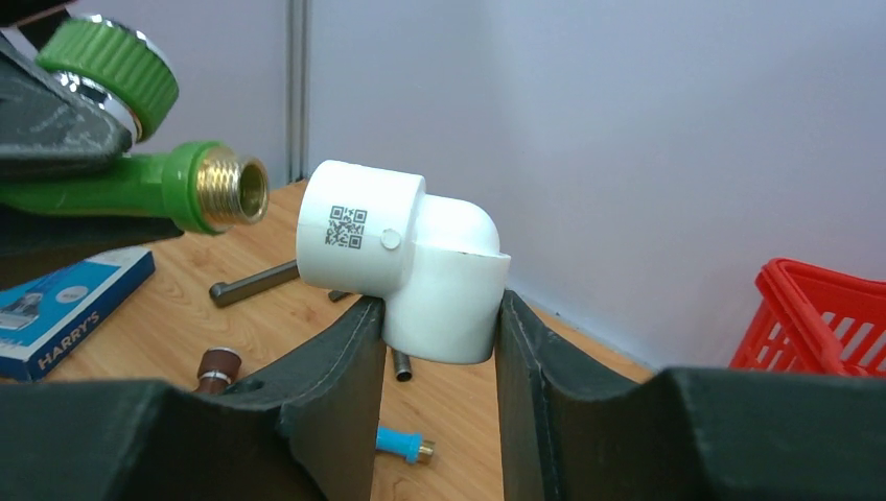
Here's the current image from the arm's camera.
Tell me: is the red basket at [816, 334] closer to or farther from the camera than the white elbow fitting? Farther
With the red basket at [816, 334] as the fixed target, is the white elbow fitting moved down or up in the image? Down
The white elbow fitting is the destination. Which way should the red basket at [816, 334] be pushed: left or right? Left
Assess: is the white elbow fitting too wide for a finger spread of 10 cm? No
